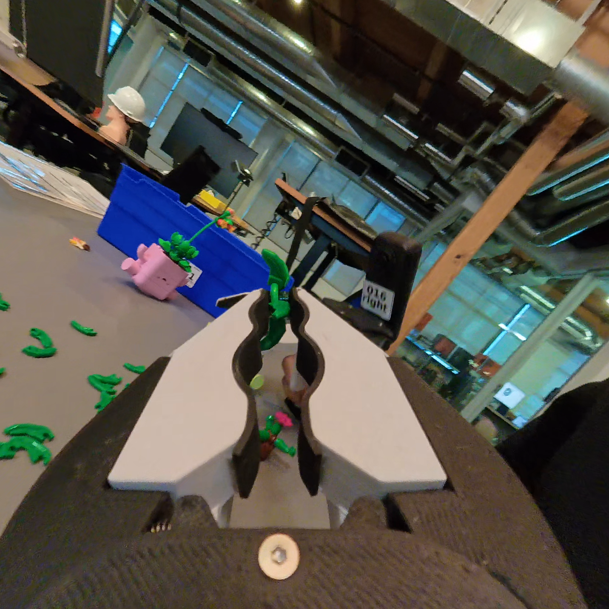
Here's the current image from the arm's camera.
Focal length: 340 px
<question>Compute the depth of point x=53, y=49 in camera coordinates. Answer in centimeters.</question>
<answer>About 37.0 cm.</answer>
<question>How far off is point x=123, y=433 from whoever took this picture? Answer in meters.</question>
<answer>Estimated at 0.069 m.</answer>
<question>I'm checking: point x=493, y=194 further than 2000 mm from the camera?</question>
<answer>Yes</answer>
